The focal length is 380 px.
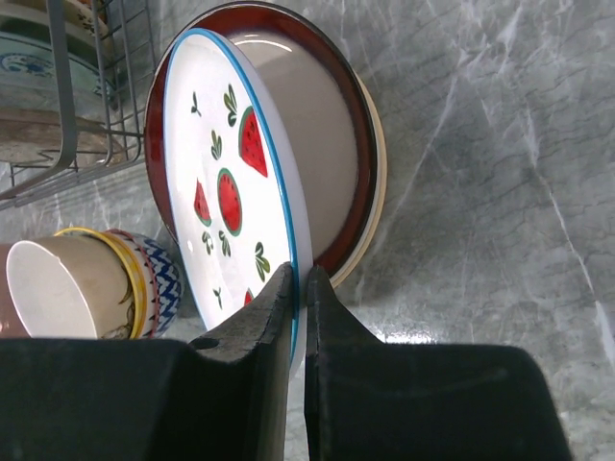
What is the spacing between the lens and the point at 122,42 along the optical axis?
393mm

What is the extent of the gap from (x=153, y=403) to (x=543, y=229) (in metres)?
0.227

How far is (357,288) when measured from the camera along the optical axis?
27.5 centimetres

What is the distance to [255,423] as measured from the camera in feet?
0.202

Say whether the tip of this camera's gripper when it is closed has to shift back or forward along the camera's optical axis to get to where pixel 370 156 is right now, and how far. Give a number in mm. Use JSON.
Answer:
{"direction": "forward", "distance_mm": 66}

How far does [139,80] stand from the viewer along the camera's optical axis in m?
0.391

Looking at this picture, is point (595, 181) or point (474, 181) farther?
point (474, 181)

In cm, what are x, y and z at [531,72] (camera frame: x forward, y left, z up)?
(20.6, -12.0, 8.6)

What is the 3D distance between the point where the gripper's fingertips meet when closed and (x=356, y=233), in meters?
0.083

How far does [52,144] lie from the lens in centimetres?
38.5

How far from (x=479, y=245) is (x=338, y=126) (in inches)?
4.36

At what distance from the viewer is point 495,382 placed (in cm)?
3.1

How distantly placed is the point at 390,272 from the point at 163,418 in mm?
239

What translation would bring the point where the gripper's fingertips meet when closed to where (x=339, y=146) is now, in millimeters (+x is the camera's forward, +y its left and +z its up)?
(73, -20, 67)

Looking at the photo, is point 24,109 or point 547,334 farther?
point 24,109

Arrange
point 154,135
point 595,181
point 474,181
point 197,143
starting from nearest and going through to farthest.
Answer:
point 595,181, point 474,181, point 197,143, point 154,135

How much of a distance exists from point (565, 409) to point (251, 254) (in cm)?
19.8

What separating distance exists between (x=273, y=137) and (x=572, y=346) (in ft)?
0.642

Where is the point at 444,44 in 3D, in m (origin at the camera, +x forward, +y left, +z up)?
(0.230, -0.080, 0.113)

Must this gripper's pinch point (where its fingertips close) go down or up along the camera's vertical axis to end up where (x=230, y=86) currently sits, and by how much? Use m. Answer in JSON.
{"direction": "up", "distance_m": 0.090}

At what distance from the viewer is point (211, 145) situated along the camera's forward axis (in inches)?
9.28

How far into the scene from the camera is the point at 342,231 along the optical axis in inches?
9.01

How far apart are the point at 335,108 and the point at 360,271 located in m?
0.116

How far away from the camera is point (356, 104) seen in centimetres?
21.2

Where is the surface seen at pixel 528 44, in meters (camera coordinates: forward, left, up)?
(0.206, -0.118, 0.101)

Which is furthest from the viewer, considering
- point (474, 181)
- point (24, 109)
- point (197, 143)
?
point (24, 109)

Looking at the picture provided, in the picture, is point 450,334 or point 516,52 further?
point 450,334
